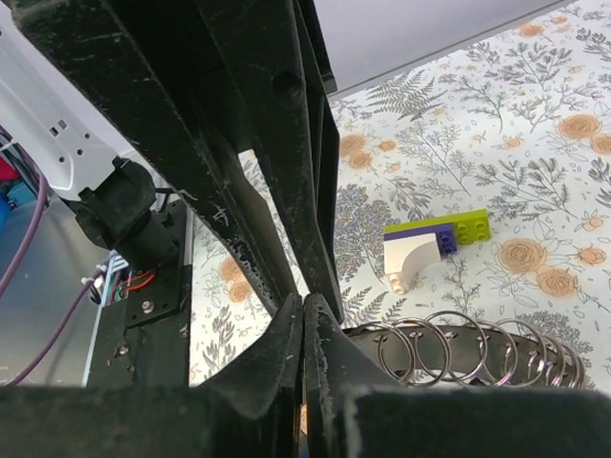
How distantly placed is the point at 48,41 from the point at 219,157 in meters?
0.053

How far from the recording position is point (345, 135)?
0.646 meters

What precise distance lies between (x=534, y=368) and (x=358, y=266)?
0.630 feet

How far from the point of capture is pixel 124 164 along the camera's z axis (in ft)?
1.676

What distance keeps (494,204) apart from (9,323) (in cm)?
62.9

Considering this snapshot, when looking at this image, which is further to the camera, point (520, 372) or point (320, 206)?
point (520, 372)

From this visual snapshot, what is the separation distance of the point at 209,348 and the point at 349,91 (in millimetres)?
446

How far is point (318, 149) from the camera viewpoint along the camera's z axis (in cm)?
16.4

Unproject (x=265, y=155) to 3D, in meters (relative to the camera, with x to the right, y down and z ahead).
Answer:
(-0.011, -0.021, 0.135)

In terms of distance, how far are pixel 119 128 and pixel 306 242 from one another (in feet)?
0.201

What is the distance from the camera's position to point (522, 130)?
532mm

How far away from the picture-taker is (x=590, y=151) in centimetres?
47.7

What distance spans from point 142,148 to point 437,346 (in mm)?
312

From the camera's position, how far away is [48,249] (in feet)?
2.377

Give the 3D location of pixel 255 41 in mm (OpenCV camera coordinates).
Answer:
(-12, -46, 117)

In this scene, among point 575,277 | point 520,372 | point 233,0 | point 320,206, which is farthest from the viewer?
point 575,277

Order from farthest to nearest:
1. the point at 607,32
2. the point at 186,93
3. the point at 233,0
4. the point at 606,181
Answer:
1. the point at 607,32
2. the point at 606,181
3. the point at 186,93
4. the point at 233,0

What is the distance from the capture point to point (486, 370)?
1.152ft

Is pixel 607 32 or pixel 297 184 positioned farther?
pixel 607 32

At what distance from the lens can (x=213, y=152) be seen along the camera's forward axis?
139 millimetres

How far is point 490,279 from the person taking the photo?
42.0 cm

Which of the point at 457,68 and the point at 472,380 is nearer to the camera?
the point at 472,380

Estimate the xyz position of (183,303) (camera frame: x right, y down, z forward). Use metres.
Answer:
(-0.138, 0.084, 0.537)
